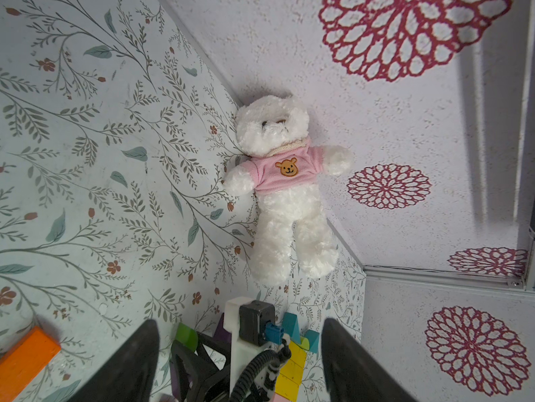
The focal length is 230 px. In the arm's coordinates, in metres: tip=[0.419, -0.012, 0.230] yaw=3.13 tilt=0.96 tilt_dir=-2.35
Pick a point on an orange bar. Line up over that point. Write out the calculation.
Orange bar: at (17, 368)
Where the gripper would land: (100, 274)
Gap right in the picture ~ -0.059 m
Gap up in the picture ~ -0.066 m
Picture right, in the arm's axes = (cos(yaw), sin(yaw)) = (cos(3.13), sin(3.13)) = (-1.000, 0.012)
Picture up, in the arm's axes = (-sin(yaw), cos(yaw)) = (-0.012, -1.000)
Move = gap right * picture right + gap up * picture up = -0.059 * (-1.000, 0.012) + (-0.066) * (-0.012, -1.000) = (0.060, 0.065) m
Target = tip + move = (0.419, -0.012) + (0.060, 0.065) = (0.479, 0.053) m
Distance to move = sqrt(0.060**2 + 0.065**2) = 0.088 m
Lined up already (within 0.02 m)? 0.088 >= 0.02, so no
